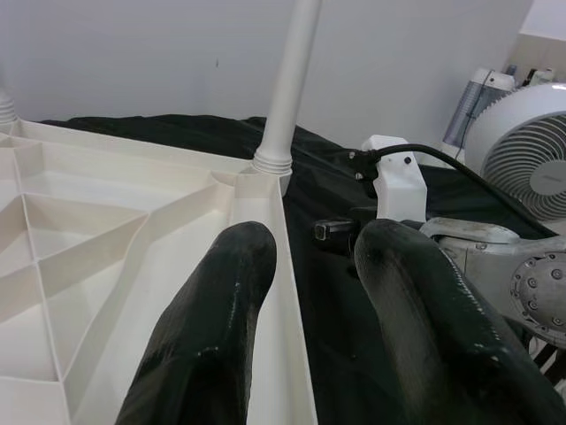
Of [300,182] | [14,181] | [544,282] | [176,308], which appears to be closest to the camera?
[176,308]

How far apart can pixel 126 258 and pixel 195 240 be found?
0.241 feet

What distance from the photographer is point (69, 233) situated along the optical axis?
278mm

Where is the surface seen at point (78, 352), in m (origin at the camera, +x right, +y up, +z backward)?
(-0.106, -0.073, -0.184)

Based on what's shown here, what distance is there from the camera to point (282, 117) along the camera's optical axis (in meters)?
0.406

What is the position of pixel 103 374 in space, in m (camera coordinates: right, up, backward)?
(-0.100, -0.090, -0.196)

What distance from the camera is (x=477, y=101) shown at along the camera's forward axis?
0.896 meters

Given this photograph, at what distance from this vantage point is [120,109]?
52.7 cm

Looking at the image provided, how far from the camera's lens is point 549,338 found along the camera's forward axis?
0.195 m

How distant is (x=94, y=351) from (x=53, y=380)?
0.022 meters

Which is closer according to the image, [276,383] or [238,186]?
[276,383]

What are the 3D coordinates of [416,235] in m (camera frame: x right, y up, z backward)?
(0.031, -0.006, -0.083)

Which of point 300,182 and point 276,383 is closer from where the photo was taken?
point 276,383

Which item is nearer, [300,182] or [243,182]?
[243,182]

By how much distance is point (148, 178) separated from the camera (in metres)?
0.378

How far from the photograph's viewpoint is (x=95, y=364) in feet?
0.648

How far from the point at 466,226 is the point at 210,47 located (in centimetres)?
50.0

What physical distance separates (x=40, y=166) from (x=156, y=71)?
242mm

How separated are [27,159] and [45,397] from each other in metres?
0.282

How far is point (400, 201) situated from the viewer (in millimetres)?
259

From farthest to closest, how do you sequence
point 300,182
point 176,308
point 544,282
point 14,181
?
point 300,182 > point 14,181 > point 544,282 > point 176,308

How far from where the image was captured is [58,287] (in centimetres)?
23.5

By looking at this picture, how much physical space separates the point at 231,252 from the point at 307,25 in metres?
0.366
